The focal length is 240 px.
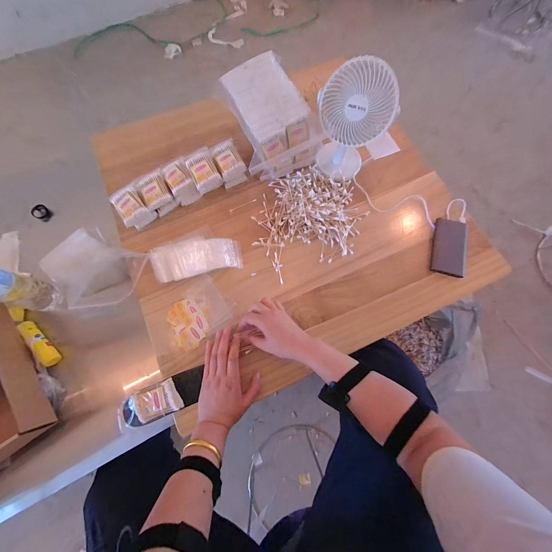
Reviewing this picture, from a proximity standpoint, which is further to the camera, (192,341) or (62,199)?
(62,199)

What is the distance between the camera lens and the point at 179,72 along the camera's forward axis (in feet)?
4.56

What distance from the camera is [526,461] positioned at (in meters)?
0.84

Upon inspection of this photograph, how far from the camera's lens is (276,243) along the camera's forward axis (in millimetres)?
544

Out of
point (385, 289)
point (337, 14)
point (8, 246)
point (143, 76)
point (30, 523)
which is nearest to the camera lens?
point (385, 289)

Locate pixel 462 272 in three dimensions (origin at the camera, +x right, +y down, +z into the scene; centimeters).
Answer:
(40.7, -0.9, 52.2)

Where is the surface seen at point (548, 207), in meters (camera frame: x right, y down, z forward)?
(1.248, -0.312, 1.094)

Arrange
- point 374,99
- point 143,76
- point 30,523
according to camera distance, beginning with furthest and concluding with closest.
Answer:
1. point 143,76
2. point 30,523
3. point 374,99

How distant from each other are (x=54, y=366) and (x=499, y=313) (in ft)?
4.78

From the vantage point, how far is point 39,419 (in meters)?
0.44

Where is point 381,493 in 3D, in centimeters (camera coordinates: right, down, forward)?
(17.8, 37.0, 40.5)

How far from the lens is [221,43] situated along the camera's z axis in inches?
56.29

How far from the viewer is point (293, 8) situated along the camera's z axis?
1.56m

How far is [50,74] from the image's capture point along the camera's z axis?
1.42 metres

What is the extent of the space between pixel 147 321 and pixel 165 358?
87 mm

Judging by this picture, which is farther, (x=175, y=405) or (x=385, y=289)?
(x=385, y=289)

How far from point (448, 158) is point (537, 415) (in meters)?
1.27

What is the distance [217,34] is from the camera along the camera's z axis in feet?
4.76

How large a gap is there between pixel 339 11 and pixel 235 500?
2.67 metres

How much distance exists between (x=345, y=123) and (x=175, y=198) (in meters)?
0.40

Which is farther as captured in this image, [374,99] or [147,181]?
[147,181]

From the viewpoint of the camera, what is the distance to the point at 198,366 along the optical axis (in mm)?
470

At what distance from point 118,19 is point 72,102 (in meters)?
0.67
